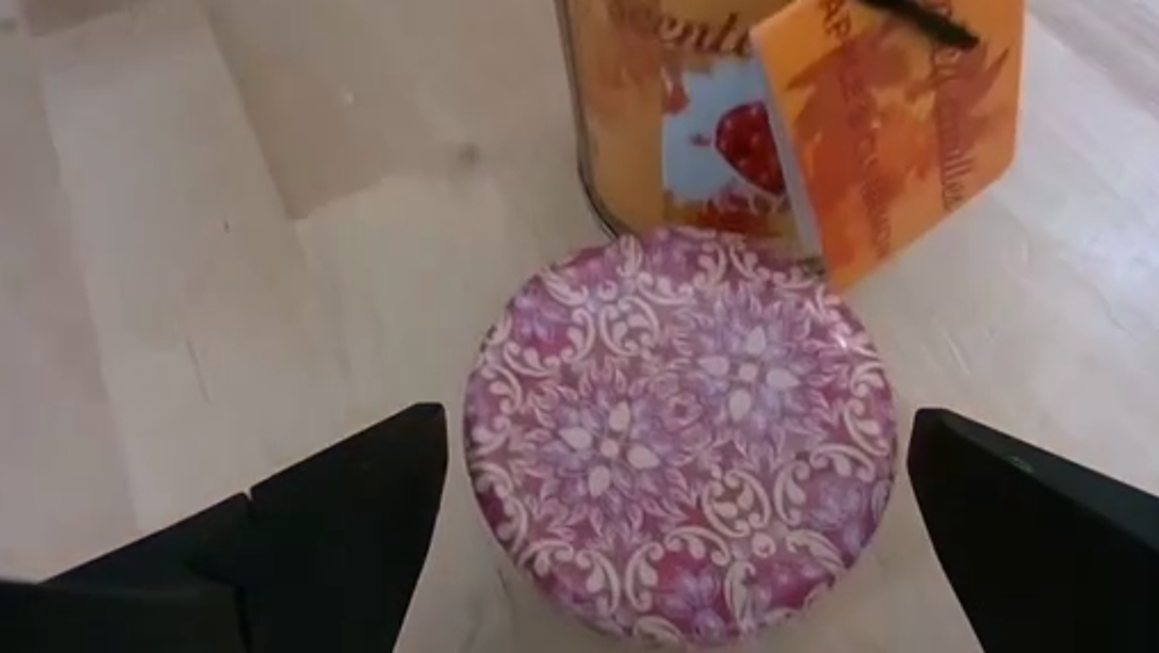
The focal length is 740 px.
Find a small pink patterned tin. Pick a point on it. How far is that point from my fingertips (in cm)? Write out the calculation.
Where the fingertips would meet: at (675, 438), depth ≈ 11.0 cm
Small pink patterned tin: at (674, 428), depth ≈ 10.7 cm
Ahead = object depth − fingertip depth = 10.7 − 11.0 = -0.3 cm
Right of the fingertips ≈ 0.0 cm
Down from the fingertips ≈ -0.2 cm
Distance = √(ahead² + right² + down²) = √((-0.3)² + 0.0² + (-0.2)²) = 0.4 cm
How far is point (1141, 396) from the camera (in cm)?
14.1
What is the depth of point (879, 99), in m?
0.10
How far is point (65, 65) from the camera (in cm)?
20.2
